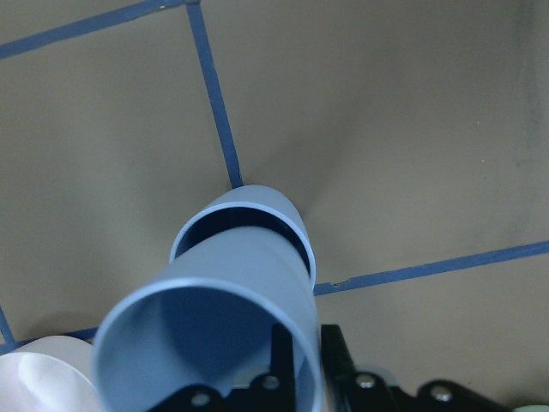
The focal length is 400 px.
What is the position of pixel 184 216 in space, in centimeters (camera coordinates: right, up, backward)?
(-7.3, -0.9, -31.8)

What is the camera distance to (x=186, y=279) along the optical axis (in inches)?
5.37

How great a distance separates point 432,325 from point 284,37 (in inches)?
9.92

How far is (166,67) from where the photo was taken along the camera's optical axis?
29.2 centimetres

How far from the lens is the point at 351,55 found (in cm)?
28.2

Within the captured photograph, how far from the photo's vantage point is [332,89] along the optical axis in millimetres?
288

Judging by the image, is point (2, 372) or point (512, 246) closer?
point (512, 246)

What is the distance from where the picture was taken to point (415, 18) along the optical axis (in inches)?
10.77

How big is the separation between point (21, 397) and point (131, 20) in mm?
343

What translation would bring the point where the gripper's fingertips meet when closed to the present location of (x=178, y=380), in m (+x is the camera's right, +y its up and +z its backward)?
(-0.055, -0.019, -0.016)

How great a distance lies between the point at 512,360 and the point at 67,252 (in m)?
0.379

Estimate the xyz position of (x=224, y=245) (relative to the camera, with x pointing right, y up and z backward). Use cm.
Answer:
(-2.4, -1.8, -18.3)

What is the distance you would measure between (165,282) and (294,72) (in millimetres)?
201

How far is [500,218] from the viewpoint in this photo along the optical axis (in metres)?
0.301

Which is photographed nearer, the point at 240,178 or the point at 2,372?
the point at 240,178

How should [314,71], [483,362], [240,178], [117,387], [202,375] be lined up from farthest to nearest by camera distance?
[483,362]
[240,178]
[314,71]
[202,375]
[117,387]

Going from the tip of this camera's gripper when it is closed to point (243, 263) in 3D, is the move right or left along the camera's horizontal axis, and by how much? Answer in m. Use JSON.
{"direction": "left", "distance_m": 0.025}

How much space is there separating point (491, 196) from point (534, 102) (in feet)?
0.234

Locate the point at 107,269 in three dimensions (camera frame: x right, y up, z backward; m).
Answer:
(-0.141, -0.053, -0.333)

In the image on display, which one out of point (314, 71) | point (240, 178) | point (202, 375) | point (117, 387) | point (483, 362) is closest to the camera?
point (117, 387)

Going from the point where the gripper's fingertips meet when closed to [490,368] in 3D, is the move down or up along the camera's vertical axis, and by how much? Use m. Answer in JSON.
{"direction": "down", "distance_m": 0.077}

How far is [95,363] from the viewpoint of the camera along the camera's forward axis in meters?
0.141

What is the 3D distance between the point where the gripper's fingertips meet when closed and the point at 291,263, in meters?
0.050

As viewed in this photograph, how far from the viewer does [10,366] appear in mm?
348

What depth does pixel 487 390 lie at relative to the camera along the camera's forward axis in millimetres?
334

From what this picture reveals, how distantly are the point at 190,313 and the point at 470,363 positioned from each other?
249mm

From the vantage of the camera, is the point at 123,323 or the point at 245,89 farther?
the point at 245,89
